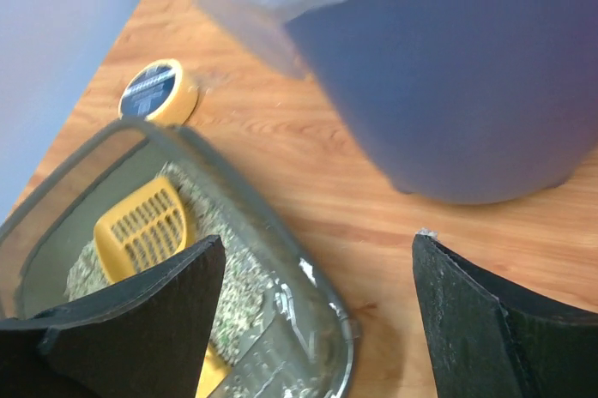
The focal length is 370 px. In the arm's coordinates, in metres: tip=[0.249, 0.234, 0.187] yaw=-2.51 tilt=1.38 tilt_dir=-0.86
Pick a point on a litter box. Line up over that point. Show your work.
Litter box: pixel (289, 375)
Going straight down, the gripper lands at: (400, 321)
Offset right in the picture ≈ -0.060 m
Offset up in the picture ≈ -0.042 m
Picture right, in the arm's axes = (cos(yaw), sin(yaw)) = (cos(-2.51), sin(-2.51)) = (-0.807, -0.590)
Picture up, in the arm's axes = (-sin(yaw), cos(yaw)) = (0.590, -0.807)
Move = offset right · picture right + offset up · picture up = -0.060 · (-0.807, -0.590) + (-0.042) · (0.590, -0.807) = (0.024, 0.069) m
Target = tip + move = (0.249, 0.234) + (0.024, 0.069) = (0.273, 0.303) m
Distance to move = √(0.024² + 0.069²) = 0.073 m
Lined up before the move (within 0.02 m)? 0.073 ≥ 0.02, so no
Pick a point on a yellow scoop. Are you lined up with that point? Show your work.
Yellow scoop: pixel (142, 232)
Going straight down, the gripper lands at: (400, 321)
Offset right in the picture ≈ -0.267 m
Offset up in the picture ≈ 0.108 m
Picture right, in the arm's axes = (cos(yaw), sin(yaw)) = (cos(-2.51), sin(-2.51)) = (-0.807, -0.590)
Picture up, in the arm's axes = (-sin(yaw), cos(yaw)) = (0.590, -0.807)
Move = offset right · picture right + offset up · picture up = -0.267 · (-0.807, -0.590) + 0.108 · (0.590, -0.807) = (0.279, 0.070) m
Target = tip + move = (0.249, 0.234) + (0.279, 0.070) = (0.528, 0.304) m
Distance to move = √(0.279² + 0.070²) = 0.288 m
Lined up (within 0.02 m)? 0.288 ≥ 0.02, so no
